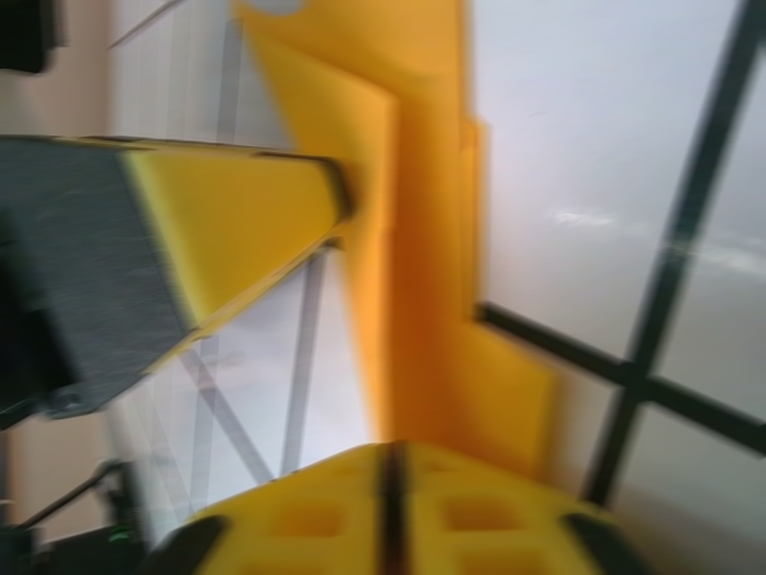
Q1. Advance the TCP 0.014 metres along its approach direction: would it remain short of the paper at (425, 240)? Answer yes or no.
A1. yes

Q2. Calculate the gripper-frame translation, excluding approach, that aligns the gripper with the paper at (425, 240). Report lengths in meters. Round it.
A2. 0.01 right; 0.04 up

